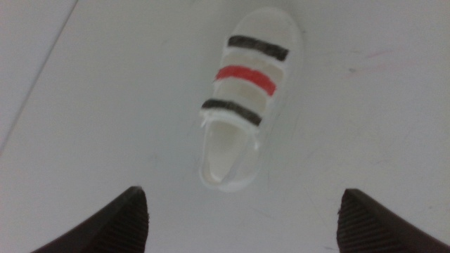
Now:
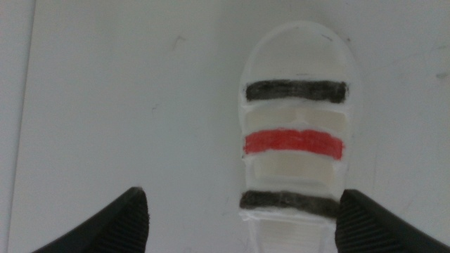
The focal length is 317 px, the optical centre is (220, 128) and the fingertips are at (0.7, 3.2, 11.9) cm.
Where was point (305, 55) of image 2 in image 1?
[271, 30]
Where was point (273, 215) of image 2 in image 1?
[220, 115]
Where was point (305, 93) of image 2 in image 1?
[263, 49]
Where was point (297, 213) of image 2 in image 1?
[235, 115]
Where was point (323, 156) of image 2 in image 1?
[261, 88]
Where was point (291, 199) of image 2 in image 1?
[233, 106]
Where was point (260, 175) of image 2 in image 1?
[220, 93]
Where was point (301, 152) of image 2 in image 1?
[249, 81]
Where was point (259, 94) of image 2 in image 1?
[236, 43]
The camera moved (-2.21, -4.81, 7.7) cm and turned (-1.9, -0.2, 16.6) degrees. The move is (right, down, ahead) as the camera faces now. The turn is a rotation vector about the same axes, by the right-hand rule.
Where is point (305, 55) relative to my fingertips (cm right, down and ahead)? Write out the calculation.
Same point in image 1: (271, 30)
Lens distortion: small
With the camera's turn undone = (271, 30) rotated by (1.9, 0.2, -16.6) degrees = (241, 8)
Disparity in x = 241 - 305 = -64 px
Pixels from centre = 241 - 220 = 21 px
Depth = (focal length * move right - pixels from centre * move ahead) / disparity = (317 * (-2.21) - 21 * 7.7) / (-64) = (-700.57 - 161.7) / (-64) = -862.27 / (-64) = 13.5 cm
Right of the camera = (x - centre x) * depth / focal length = (305 - 220) * 13.5 / 317 = 3.6 cm
Down from the camera = (y - centre y) * depth / focal length = (55 - 128) * 13.5 / 317 = -3.1 cm
From the fingertips = (right, down, depth) - fingertips = (3.6, -3.1, 13.5) - (0.7, 3.2, 11.9) = (2.9, -6.3, 1.6) cm
Between the fingers? no
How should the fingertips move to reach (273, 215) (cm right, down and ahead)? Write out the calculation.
Same point in image 1: (220, 115)
Lens distortion: small
With the camera's turn undone = (220, 115) rotated by (1.9, 0.2, -16.6) degrees = (216, 105)
Disparity in y = 105 - 215 = -110 px
Pixels from centre = 105 - 128 = -23 px
Depth = (focal length * move down - pixels from centre * move ahead) / disparity = (317 * (-4.81) - (-23) * 7.7) / (-110) = (-1524.77 - (-177.1)) / (-110) = -1347.67 / (-110) = 12.3 cm
Right of the camera = (x - centre x) * depth / focal length = (273 - 220) * 12.3 / 317 = 2.1 cm
Down from the camera = (y - centre y) * depth / focal length = (215 - 128) * 12.3 / 317 = 3.4 cm
From the fingertips = (right, down, depth) - fingertips = (2.1, 3.4, 12.3) - (0.7, 3.2, 11.9) = (1.4, 0.2, 0.4) cm
Between the fingers? yes
